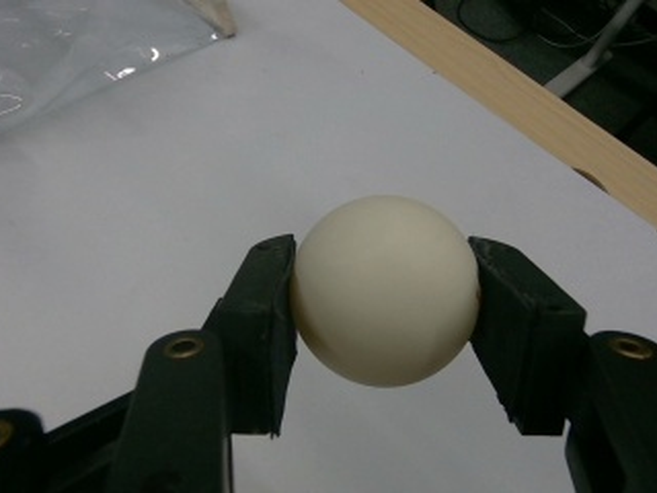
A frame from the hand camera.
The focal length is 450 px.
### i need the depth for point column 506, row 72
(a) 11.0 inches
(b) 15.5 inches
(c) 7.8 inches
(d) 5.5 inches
(b) 15.5 inches

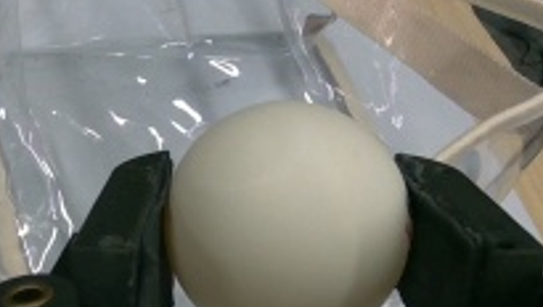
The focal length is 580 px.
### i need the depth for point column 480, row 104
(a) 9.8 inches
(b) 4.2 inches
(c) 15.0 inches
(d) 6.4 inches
(a) 9.8 inches

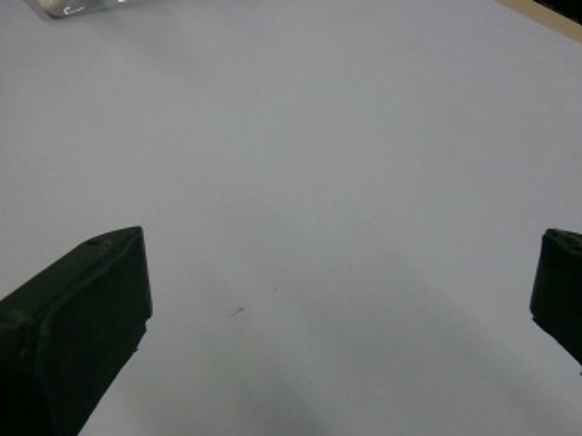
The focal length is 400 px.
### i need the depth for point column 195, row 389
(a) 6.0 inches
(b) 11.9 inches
(a) 6.0 inches

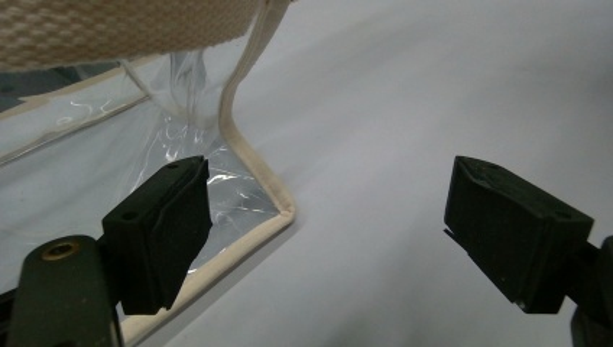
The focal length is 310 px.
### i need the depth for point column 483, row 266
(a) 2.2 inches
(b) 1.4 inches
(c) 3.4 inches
(c) 3.4 inches

